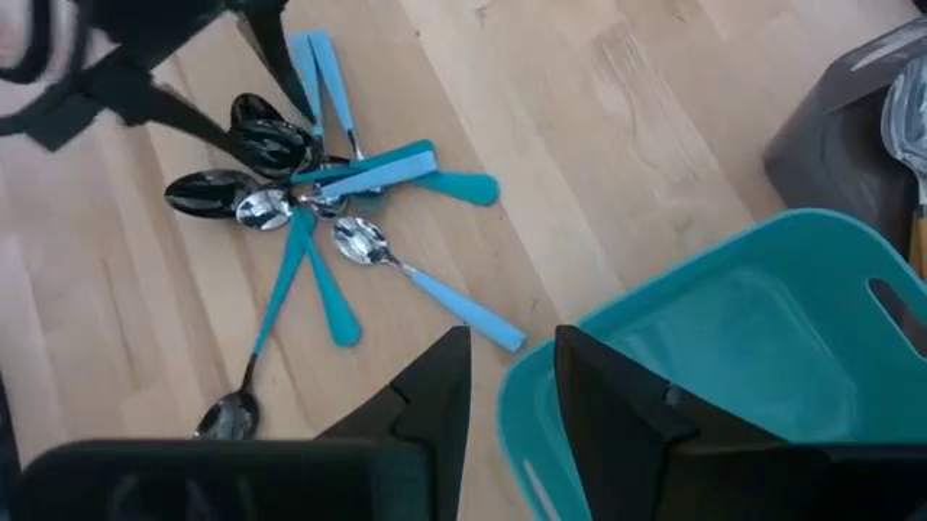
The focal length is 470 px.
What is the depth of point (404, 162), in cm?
32.9
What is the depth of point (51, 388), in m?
0.365
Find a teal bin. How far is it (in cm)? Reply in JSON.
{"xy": [761, 326], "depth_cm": 28.8}
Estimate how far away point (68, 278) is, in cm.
37.9
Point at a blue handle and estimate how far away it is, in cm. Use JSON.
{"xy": [490, 324], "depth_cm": 31.4}
